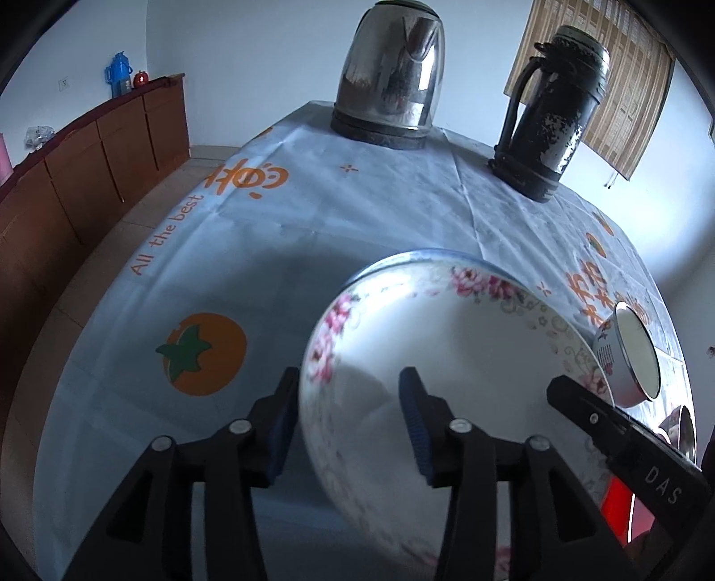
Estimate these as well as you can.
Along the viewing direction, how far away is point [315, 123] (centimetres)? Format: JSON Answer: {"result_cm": 37.1}
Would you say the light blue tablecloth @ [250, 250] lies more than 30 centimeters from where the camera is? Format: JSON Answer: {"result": false}
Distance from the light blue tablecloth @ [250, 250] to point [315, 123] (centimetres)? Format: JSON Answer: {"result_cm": 31.4}
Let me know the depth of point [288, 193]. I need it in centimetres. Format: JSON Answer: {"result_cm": 23.9}
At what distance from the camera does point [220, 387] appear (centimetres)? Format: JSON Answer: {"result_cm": 13.2}
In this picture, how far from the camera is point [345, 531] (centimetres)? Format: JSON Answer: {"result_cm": 10.0}
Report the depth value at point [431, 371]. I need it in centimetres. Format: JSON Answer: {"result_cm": 14.9}
